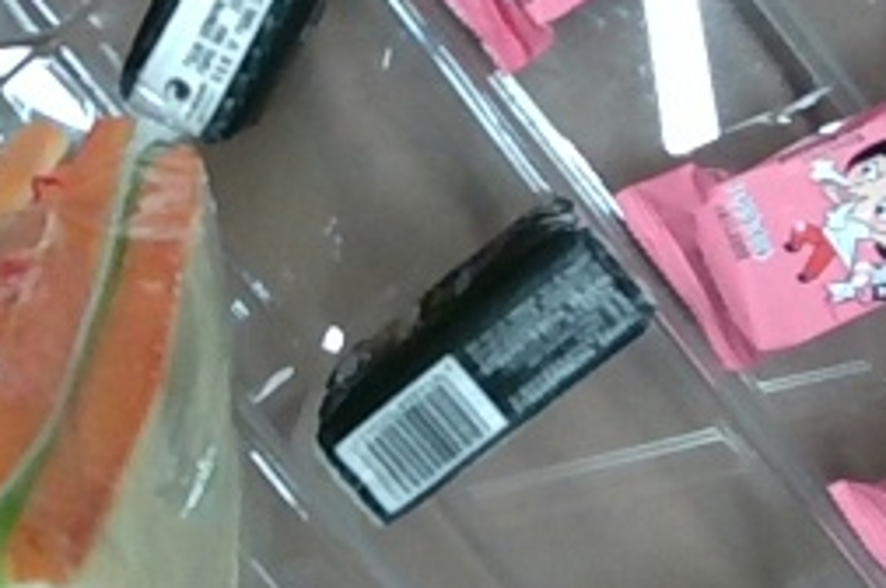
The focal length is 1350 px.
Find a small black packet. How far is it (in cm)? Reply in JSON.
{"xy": [485, 358], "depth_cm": 28.1}
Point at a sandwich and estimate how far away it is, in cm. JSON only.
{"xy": [22, 474], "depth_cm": 18.2}
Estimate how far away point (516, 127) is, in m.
0.414
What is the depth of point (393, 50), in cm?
41.3
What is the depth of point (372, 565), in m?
0.432
